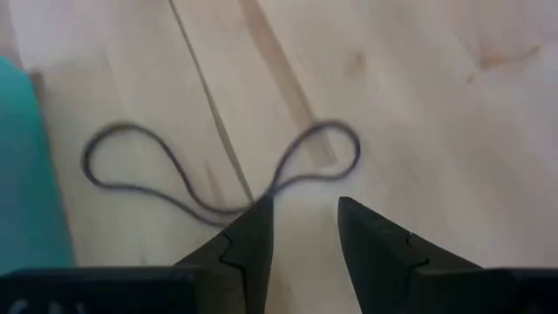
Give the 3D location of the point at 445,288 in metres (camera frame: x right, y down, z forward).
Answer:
(0.028, 0.022, 0.048)

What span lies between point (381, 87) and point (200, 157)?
0.100m

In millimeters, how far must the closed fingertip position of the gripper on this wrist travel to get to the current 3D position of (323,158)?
36

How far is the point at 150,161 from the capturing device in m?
0.140

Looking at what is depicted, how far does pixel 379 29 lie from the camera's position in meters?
0.156

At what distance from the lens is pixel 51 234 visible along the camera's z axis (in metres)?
0.122

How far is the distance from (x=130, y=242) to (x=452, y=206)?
0.151 meters

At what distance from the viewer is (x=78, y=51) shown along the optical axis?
0.517 feet

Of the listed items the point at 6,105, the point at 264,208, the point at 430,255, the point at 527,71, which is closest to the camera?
the point at 430,255

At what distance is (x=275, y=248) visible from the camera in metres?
0.128

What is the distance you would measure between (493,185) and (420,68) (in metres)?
0.068

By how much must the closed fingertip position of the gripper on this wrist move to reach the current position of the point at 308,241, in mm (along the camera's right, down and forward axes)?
(2, 18, 19)

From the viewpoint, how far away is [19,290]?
0.113ft

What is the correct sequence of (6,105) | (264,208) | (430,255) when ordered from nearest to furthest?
(430,255), (264,208), (6,105)

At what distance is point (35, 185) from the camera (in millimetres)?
123

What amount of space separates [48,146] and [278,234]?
0.124m

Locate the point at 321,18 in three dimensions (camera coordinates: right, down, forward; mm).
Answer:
(22, -79, 159)

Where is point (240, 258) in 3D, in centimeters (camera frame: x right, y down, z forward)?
(-0.9, 2.1, 6.1)

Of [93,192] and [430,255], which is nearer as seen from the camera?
[430,255]

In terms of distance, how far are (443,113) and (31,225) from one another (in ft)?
0.631

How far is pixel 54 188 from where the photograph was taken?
0.133 m

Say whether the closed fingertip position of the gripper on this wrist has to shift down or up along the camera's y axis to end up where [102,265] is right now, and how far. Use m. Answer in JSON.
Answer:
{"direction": "down", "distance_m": 0.030}

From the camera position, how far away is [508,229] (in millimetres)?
127

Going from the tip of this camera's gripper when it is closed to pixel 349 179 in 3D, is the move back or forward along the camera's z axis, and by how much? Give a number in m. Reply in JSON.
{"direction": "forward", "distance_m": 0.026}

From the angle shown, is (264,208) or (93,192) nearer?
(264,208)

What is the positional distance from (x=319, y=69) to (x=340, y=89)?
0.052 feet

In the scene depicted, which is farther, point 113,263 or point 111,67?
point 111,67
